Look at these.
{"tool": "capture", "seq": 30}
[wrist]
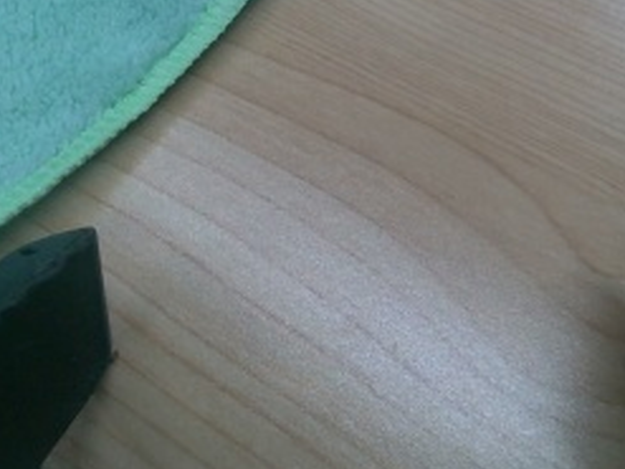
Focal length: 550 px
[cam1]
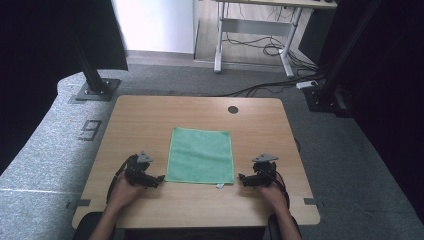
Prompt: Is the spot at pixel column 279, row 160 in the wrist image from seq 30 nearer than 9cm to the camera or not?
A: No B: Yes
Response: A: No

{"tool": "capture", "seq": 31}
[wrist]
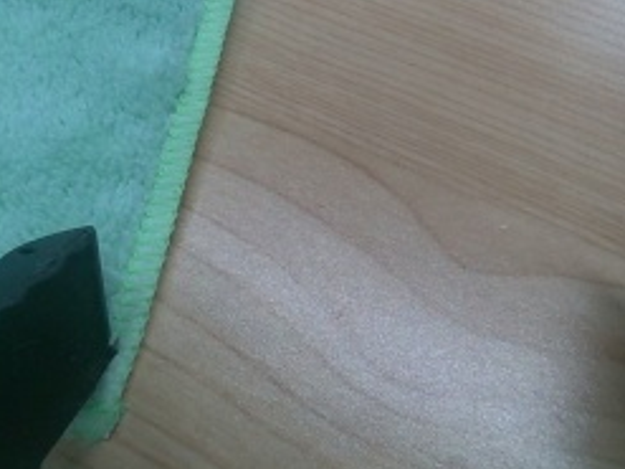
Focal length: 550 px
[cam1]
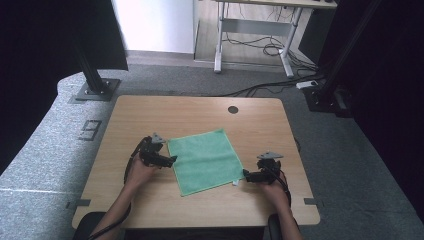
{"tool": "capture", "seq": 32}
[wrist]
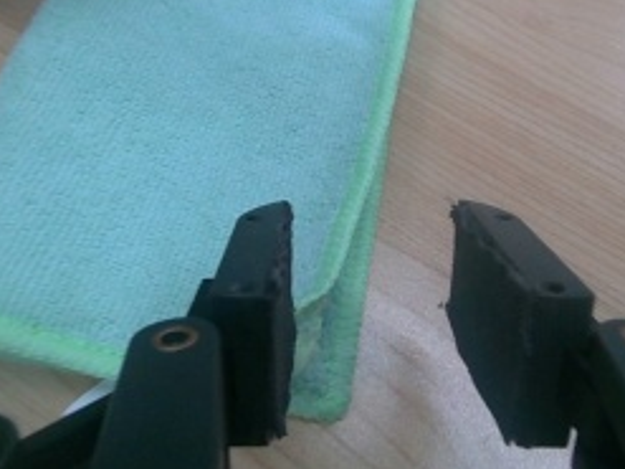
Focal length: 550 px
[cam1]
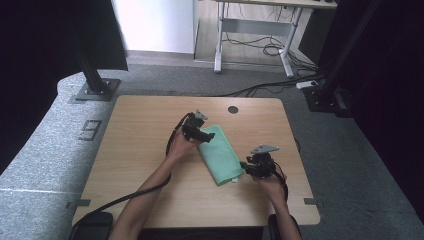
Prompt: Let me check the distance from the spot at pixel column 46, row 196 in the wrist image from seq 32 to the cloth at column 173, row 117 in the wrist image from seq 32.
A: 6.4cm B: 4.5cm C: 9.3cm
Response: B: 4.5cm

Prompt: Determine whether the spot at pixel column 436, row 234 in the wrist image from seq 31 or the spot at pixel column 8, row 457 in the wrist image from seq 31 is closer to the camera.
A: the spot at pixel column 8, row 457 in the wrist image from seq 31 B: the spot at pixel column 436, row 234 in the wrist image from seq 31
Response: A: the spot at pixel column 8, row 457 in the wrist image from seq 31

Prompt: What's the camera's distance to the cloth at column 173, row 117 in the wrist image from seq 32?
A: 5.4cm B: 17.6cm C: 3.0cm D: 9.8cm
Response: B: 17.6cm

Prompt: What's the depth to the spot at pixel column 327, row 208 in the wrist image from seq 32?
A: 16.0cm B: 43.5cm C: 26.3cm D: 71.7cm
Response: A: 16.0cm

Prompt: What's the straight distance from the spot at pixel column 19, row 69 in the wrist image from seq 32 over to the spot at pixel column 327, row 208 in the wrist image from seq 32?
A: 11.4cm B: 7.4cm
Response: A: 11.4cm

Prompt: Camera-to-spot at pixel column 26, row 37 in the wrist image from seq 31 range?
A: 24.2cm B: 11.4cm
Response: B: 11.4cm

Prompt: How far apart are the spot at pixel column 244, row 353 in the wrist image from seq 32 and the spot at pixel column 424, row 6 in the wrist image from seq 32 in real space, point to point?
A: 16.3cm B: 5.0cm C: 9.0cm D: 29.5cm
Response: A: 16.3cm

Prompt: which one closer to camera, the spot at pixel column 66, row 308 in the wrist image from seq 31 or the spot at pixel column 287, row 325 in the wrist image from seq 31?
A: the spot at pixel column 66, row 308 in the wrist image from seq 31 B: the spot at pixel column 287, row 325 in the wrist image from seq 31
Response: A: the spot at pixel column 66, row 308 in the wrist image from seq 31

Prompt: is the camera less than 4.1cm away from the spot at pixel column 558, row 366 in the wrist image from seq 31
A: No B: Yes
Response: A: No

